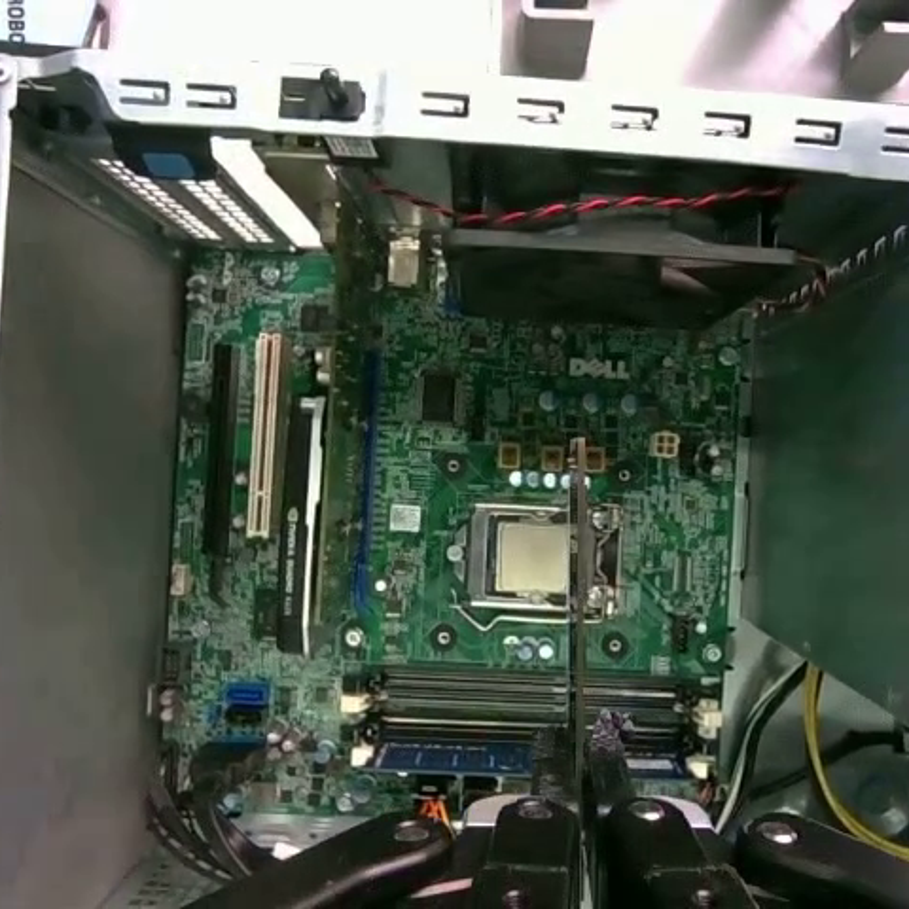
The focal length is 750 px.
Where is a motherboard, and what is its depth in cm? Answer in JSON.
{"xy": [374, 567], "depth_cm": 32.7}
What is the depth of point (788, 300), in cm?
30.1
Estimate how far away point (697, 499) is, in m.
0.332
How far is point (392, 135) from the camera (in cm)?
17.2
